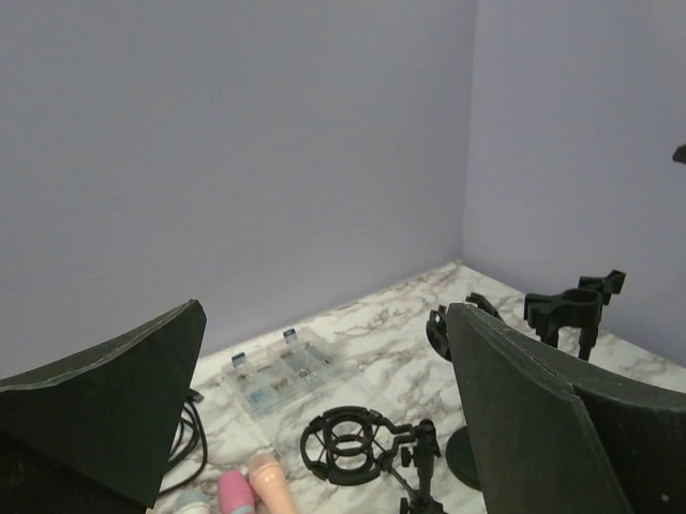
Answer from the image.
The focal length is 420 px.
What's the camera depth reading for the spot at (x=39, y=85) in centimeters? Format: JSON -> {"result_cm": 58.3}
Find the distance between the spot at (x=116, y=259) and the camera. Use centimeters. Format: JSON -> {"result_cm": 71.8}
How far off is the spot at (x=39, y=85) from the spot at (x=151, y=278) in centimeters? Format: JSON -> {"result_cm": 34.1}
What distance is the spot at (x=251, y=155) from the camera at in centimeters? Format: JSON -> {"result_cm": 78.8}
Camera distance of the spot at (x=329, y=99) in centimeters? Format: JSON -> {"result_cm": 83.4}
What's the range from the camera to the spot at (x=151, y=278) in centimeters? Format: JSON -> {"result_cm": 76.3}
